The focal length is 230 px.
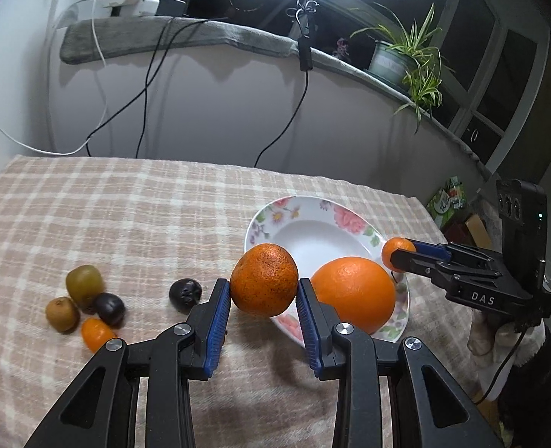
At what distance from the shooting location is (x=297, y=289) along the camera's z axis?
11.6 cm

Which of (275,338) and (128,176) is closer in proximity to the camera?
(275,338)

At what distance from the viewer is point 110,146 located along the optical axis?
0.36 metres

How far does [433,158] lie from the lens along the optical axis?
2.000 feet

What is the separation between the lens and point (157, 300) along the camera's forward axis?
6.15 inches

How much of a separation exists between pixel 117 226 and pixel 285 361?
0.19m

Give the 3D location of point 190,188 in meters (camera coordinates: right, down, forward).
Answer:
(-0.099, -0.042, 0.256)

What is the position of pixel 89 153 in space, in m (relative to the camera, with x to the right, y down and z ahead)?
(-0.369, -0.143, 0.338)

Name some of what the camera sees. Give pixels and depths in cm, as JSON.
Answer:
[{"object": "floral plate", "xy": [306, 235], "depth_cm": 24.8}, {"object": "large orange", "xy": [355, 294], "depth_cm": 15.0}, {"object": "potted plant", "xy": [400, 61], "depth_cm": 40.7}, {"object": "speckled mandarin", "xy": [264, 278], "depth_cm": 11.0}, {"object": "kumquat", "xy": [94, 333], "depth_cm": 10.4}]

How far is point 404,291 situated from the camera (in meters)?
0.21

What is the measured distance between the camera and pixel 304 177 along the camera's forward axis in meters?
0.36

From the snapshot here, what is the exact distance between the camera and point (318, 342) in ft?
0.24

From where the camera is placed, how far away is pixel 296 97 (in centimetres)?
40.5

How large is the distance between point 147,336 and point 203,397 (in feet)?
0.19

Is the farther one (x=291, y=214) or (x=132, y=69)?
(x=132, y=69)

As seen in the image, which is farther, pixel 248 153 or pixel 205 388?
pixel 248 153

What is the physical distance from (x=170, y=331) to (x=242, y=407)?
9.9cm

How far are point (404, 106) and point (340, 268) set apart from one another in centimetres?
40.6
